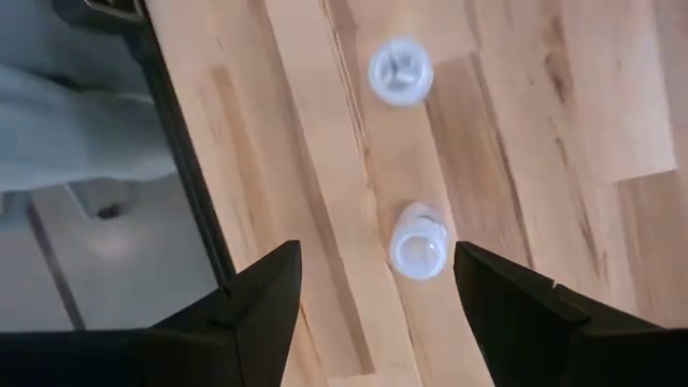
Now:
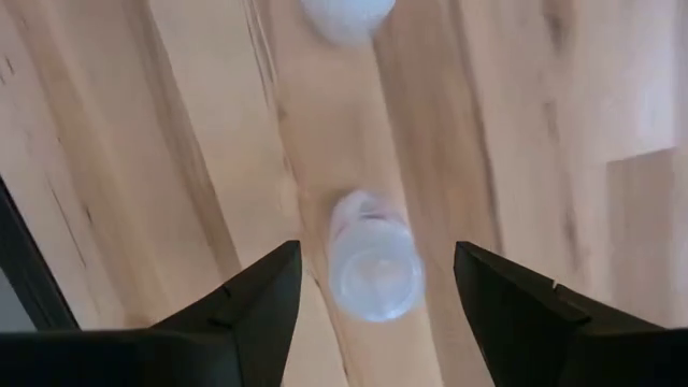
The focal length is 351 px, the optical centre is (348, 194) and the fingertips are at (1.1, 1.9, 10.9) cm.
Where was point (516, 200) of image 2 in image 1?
[538, 211]
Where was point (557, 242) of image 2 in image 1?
[576, 244]
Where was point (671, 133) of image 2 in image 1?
[672, 159]
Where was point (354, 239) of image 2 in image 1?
[405, 229]
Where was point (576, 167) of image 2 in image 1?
[588, 185]
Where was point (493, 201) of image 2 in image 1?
[519, 211]
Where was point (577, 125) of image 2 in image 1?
[585, 154]
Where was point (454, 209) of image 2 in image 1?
[488, 216]
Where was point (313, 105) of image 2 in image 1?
[386, 147]
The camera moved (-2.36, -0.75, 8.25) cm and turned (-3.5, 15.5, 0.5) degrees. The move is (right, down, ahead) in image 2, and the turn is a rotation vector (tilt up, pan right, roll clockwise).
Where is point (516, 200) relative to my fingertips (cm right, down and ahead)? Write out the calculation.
Match in image 1: (538, 211)
Lens distortion: small
With the camera's turn undone = (538, 211) rotated by (3.5, -15.5, -0.5) degrees = (428, 188)
Parallax in x = 428 − 516 = -88 px
Pixels from centre = 428 − 348 = 80 px
Depth = (focal length × move right − pixels from centre × move ahead) / parallax = (351 × (-2.36) − 80 × 8.25) / (-88) = (-828.36 − 660) / (-88) = -1488.36 / (-88) = 16.9 cm
Right of the camera = (x − centre x) × depth / focal length = (516 − 348) × 16.9 / 351 = 8.1 cm
Down from the camera = (y − centre y) × depth / focal length = (200 − 194) × 16.9 / 351 = 0.3 cm
From the fingertips = (right, down, depth) − fingertips = (8.1, 0.3, 16.9) − (1.1, 1.9, 10.9) = (7.0, -1.6, 6.0) cm
If I closed now, would that point be between the fingertips? no
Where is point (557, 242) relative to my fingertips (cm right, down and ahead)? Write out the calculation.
Match in image 1: (576, 244)
Lens distortion: small
With the camera's turn undone = (576, 244) rotated by (3.5, -15.5, -0.5) degrees = (458, 216)
Parallax in x = 458 − 557 = -99 px
Pixels from centre = 458 − 348 = 110 px
Depth = (focal length × move right − pixels from centre × move ahead) / parallax = (351 × (-2.36) − 110 × 8.25) / (-99) = (-828.36 − 907.5) / (-99) = -1735.86 / (-99) = 17.5 cm
Right of the camera = (x − centre x) × depth / focal length = (557 − 348) × 17.5 / 351 = 10.4 cm
Down from the camera = (y − centre y) × depth / focal length = (242 − 194) × 17.5 / 351 = 2.4 cm
From the fingertips = (right, down, depth) − fingertips = (10.4, 2.4, 17.5) − (1.1, 1.9, 10.9) = (9.3, 0.5, 6.6) cm
If I closed now, would that point be between the fingertips? no
